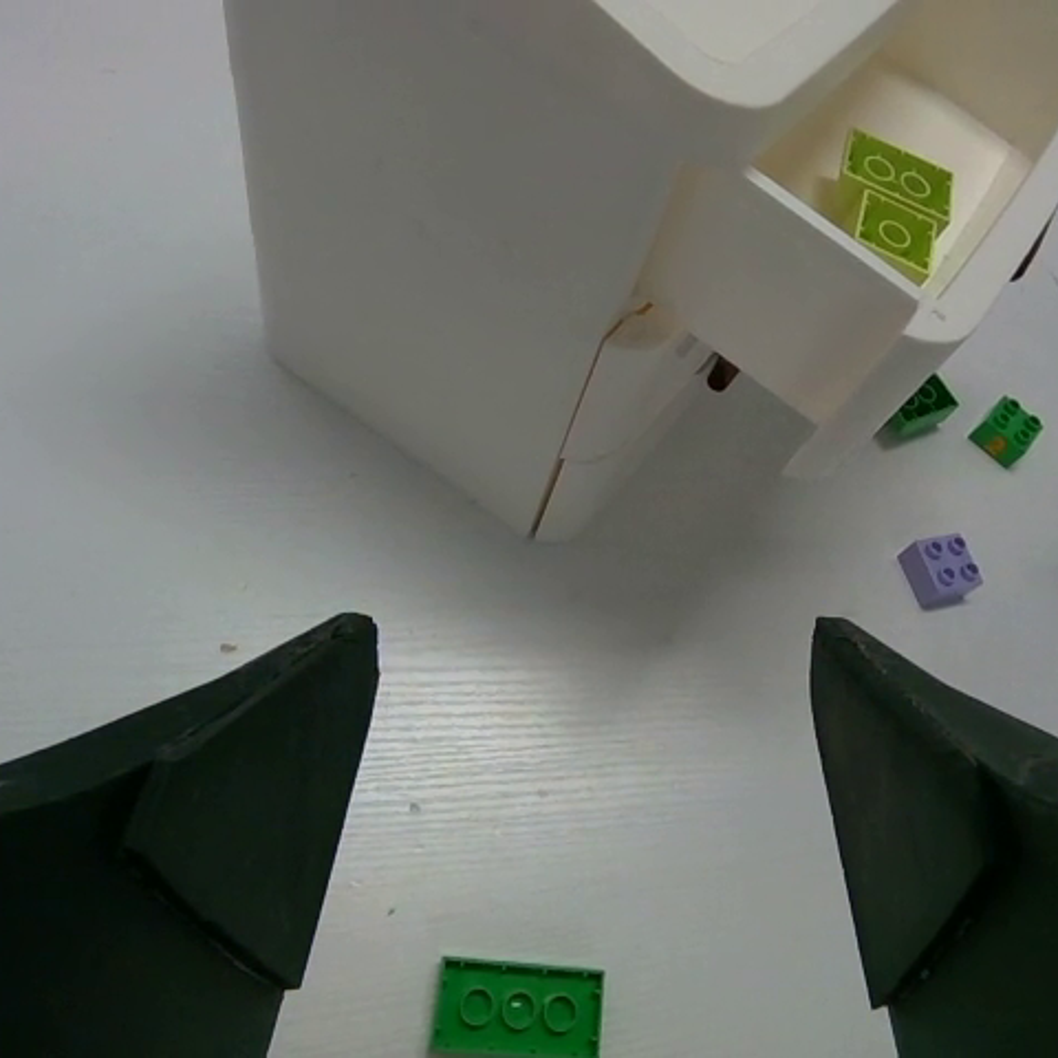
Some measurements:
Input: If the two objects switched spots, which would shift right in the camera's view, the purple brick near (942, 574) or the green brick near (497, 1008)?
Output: The green brick.
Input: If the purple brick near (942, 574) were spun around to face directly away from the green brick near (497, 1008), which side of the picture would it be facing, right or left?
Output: Right.
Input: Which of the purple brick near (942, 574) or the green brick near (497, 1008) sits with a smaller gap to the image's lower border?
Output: The green brick.
